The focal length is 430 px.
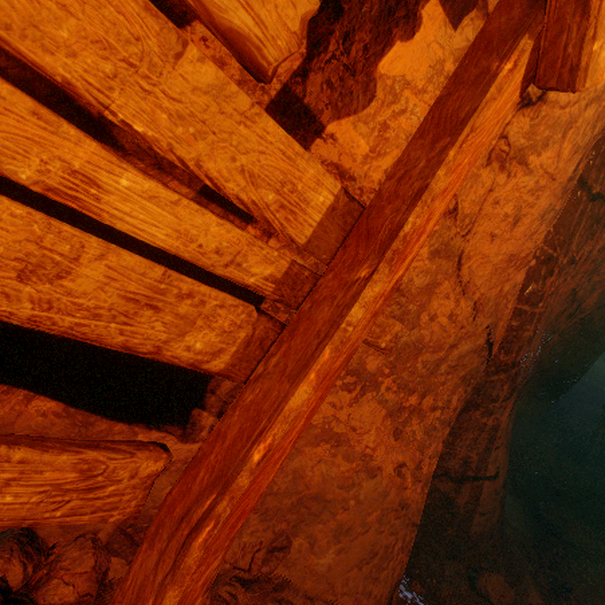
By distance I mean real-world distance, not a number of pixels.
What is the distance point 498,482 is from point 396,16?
148 inches

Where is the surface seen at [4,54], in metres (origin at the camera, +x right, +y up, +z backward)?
(-0.74, 0.63, -1.13)

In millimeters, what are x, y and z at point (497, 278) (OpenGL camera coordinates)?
(1403, 177, -2932)

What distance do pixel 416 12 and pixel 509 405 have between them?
3165 mm

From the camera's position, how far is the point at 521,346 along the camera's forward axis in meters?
3.36

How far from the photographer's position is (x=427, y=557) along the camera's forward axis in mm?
3862

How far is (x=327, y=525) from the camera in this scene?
2667mm

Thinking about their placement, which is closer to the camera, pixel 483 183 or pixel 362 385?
pixel 483 183

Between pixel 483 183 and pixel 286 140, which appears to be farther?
pixel 483 183

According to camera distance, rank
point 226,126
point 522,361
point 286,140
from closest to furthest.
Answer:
point 226,126, point 286,140, point 522,361

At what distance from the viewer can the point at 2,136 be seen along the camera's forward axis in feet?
2.82

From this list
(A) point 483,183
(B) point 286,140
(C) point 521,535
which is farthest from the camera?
(C) point 521,535

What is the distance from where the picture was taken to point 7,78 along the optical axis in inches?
45.6

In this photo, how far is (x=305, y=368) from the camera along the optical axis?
127cm

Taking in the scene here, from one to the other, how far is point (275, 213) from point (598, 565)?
5.32 metres

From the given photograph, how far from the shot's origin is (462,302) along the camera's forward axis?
9.27 ft

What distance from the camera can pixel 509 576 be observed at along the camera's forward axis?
12.4ft

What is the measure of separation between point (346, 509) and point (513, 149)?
7.85 ft

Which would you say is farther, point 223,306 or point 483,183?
point 483,183

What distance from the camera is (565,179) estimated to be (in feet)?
9.15

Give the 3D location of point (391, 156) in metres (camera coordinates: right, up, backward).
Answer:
(0.44, 0.71, -2.01)

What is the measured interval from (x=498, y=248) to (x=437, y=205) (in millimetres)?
1812

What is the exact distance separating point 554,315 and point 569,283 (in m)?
0.42
